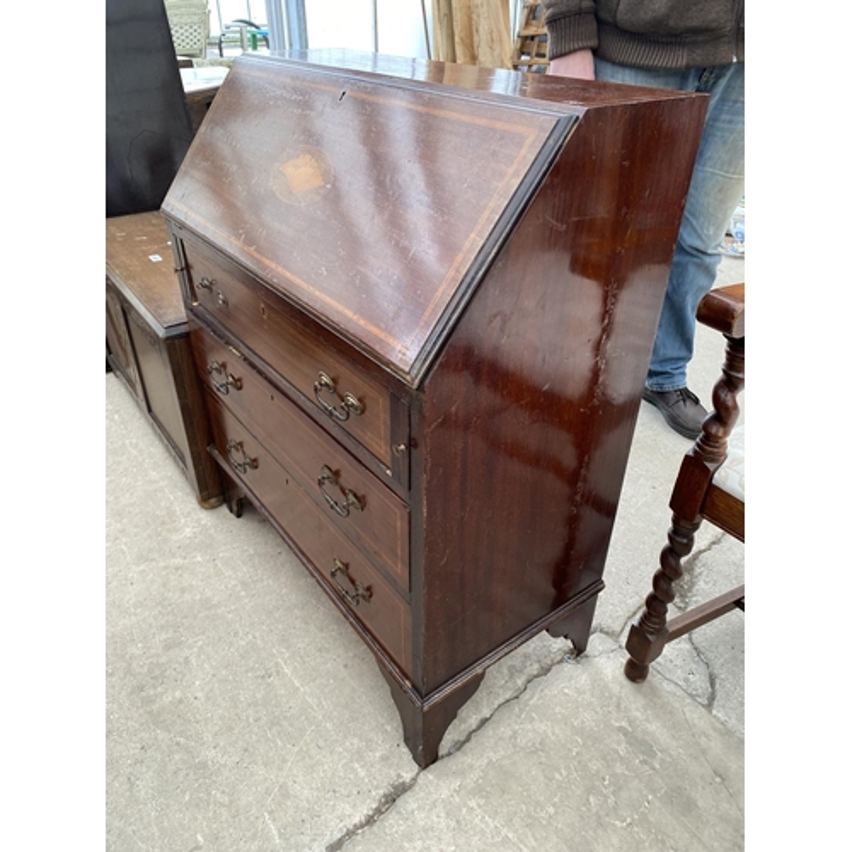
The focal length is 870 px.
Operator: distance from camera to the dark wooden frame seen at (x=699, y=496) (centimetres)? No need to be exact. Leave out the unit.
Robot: 141
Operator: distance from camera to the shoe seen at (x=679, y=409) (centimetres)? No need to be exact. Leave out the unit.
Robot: 241
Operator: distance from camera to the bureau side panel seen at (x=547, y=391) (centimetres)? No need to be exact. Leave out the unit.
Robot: 125
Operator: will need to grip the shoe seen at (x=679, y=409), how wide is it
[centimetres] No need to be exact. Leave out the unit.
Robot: 11
